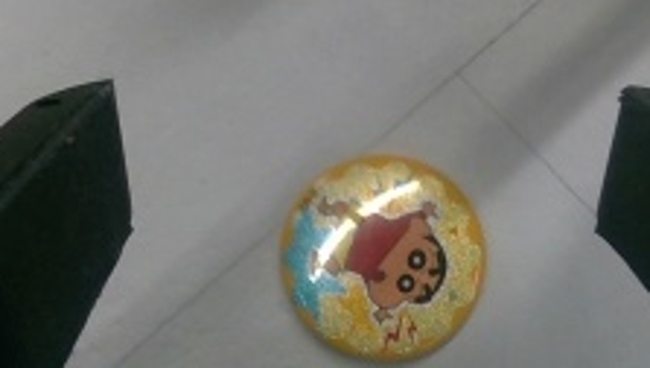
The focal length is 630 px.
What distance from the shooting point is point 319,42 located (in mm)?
151

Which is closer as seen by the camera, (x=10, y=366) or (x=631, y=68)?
(x=10, y=366)

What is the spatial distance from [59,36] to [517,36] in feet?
0.36

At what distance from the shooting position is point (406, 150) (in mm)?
145

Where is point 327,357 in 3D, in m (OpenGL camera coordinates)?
(0.001, -0.037, -0.136)

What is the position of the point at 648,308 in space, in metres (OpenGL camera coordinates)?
(0.070, -0.027, -0.136)

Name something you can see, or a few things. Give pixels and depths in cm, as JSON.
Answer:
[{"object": "badge", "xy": [383, 258], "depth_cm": 13.5}]

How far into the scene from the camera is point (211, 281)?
0.461 feet

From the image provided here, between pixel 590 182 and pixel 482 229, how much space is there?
2.7cm

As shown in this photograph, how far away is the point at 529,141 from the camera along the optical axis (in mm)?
144

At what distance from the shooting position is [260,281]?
140 mm

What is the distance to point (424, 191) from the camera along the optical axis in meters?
0.14

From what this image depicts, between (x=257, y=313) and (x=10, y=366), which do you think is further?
(x=257, y=313)

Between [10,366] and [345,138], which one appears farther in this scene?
[345,138]

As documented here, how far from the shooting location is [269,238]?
0.14m

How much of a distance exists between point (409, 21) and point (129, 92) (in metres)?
0.07

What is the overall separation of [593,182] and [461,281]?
3.9cm

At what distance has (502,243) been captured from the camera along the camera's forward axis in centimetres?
14.0
